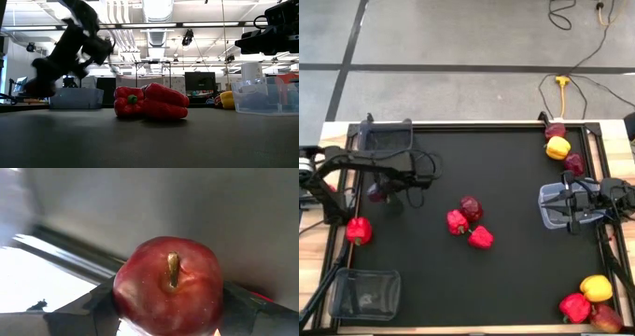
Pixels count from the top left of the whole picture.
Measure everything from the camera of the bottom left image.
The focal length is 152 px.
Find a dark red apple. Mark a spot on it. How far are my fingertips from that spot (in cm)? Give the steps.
Where the fingertips would meet: pixel (164, 279), depth ≈ 11.0 cm
Dark red apple: pixel (170, 284), depth ≈ 6.8 cm
Forward = object depth - fingertip depth = 6.8 - 11.0 = -4.2 cm
Right of the fingertips ≈ -0.1 cm
Down from the fingertips ≈ -0.5 cm
Total distance = √(forward² + right² + down²) = √((-4.2)² + (-0.1)² + (-0.5)²) = 4.2 cm
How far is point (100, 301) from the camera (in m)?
0.066
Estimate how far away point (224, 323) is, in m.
0.080
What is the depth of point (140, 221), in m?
0.156
